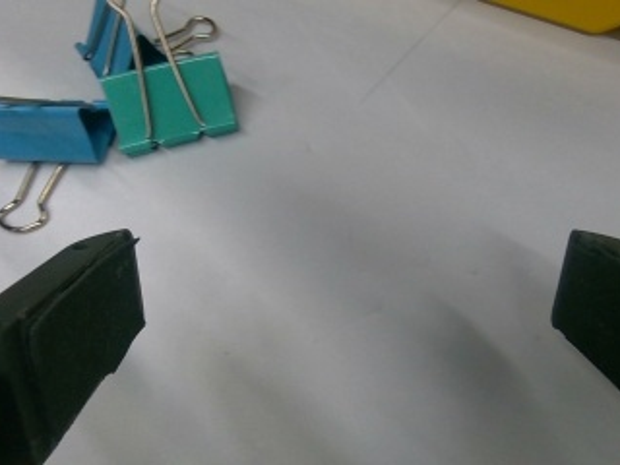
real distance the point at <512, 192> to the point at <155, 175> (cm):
11.9
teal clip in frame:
Yes
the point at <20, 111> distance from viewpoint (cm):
13.6
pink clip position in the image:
No pink clip in this image
